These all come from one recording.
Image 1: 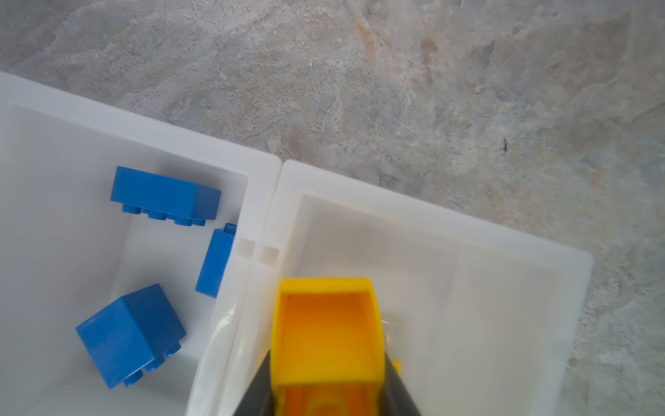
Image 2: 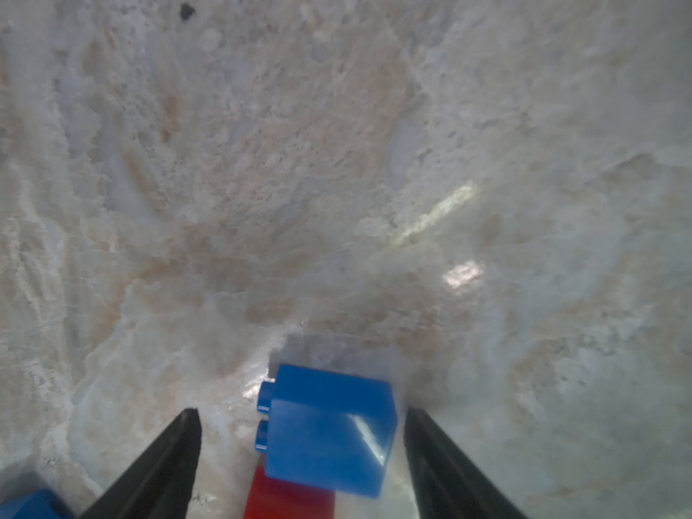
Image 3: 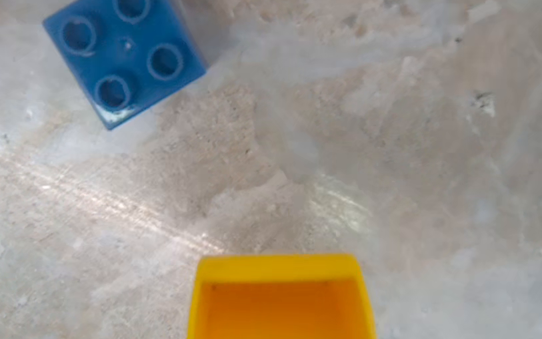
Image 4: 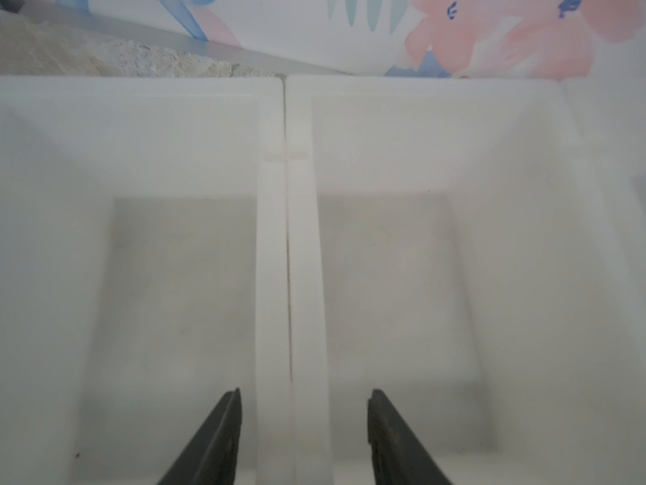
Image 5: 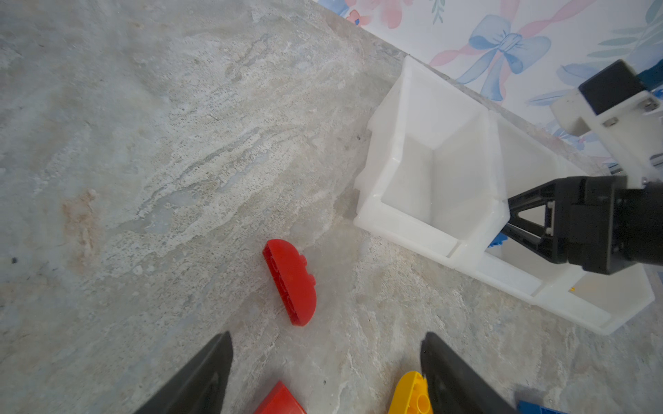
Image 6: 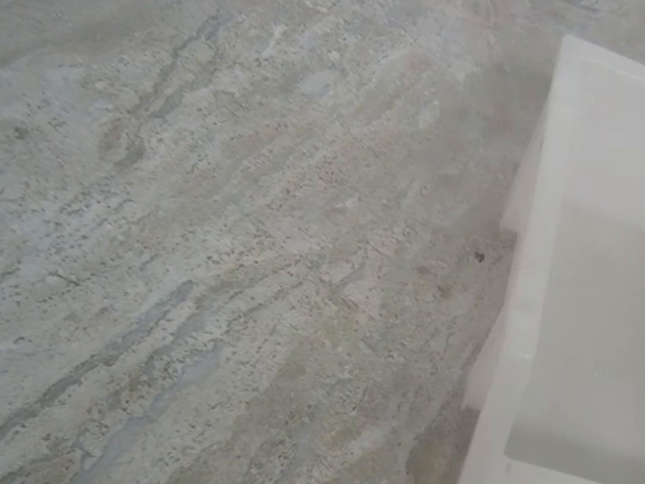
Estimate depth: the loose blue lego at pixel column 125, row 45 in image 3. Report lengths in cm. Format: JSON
{"result_cm": 12.0}
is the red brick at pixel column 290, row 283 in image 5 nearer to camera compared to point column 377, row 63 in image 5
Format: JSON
{"result": true}
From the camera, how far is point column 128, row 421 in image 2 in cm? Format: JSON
{"result_cm": 10.8}
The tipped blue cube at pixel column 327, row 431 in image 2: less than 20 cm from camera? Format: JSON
{"result": true}
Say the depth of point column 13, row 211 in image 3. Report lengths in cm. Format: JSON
{"result_cm": 15.1}
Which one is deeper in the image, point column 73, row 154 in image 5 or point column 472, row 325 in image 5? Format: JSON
{"result": "point column 472, row 325 in image 5"}
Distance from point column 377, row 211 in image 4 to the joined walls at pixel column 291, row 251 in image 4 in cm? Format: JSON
{"result_cm": 11.1}
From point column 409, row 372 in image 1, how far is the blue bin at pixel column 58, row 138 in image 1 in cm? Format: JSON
{"result_cm": 23.0}
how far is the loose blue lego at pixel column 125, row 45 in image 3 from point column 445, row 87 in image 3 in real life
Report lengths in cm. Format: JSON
{"result_cm": 10.3}
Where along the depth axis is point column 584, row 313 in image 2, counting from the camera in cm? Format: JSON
{"result_cm": 9.5}
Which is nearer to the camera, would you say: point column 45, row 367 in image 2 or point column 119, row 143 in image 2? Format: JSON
{"result": "point column 119, row 143 in image 2"}
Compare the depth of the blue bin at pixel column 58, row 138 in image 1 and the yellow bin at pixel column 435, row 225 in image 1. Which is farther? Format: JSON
{"result": "blue bin"}
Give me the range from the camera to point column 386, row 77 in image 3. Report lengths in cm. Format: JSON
{"result_cm": 14.8}
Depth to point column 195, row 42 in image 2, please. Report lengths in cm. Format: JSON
{"result_cm": 7.1}
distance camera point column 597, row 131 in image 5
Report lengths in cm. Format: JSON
{"result_cm": 18.4}
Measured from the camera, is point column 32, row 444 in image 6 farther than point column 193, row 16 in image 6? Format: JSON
{"result": false}
